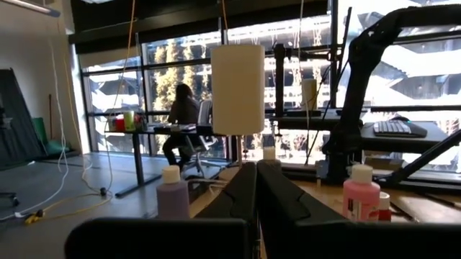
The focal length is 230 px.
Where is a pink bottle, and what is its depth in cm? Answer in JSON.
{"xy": [361, 191], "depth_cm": 33.6}
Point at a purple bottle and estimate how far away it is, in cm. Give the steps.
Pixel: (171, 190)
Opposite edges: (156, 193), (188, 191)
Span in pixels = √((188 - 156)² + (193 - 191)²) = 32 px
Physical span ≈ 4.9 cm
Depth = focal length · physical span / span in pixels = 230 · 4.9 / 32 = 35.2 cm
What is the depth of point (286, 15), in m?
3.178
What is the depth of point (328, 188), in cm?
67.3
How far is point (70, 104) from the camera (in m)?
4.347
